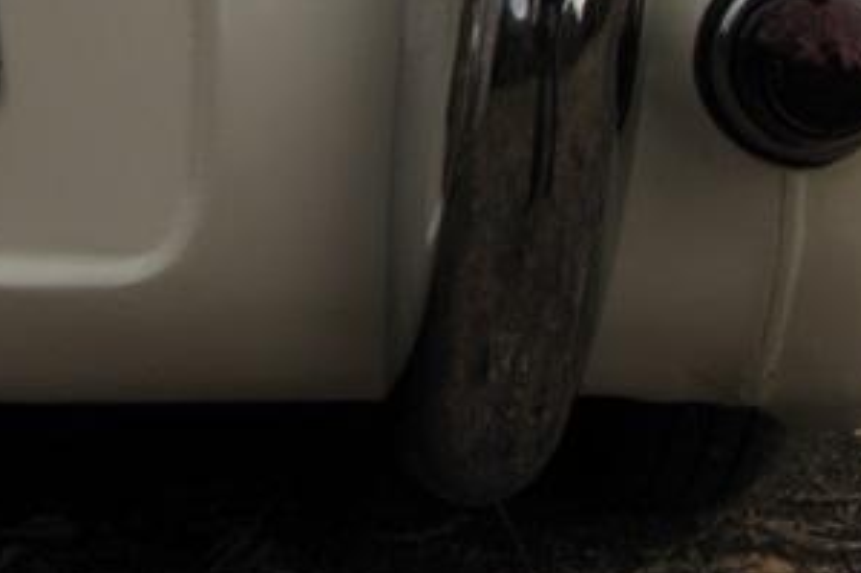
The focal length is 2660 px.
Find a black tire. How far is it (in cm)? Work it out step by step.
Position in the image: (660, 453)
Edges: (554, 459), (776, 450)
Size in the image = sqrt((776 - 554)^2 + (459 - 450)^2) = 222 px
True size ≈ 9.7 cm
Depth = focal length * true size / size in the image = 2660 * 9.7 / 222 = 116.2 cm
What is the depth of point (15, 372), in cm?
100.8
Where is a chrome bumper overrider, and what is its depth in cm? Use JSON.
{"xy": [514, 128], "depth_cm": 91.9}
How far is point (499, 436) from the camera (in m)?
0.96
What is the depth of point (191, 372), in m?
1.01
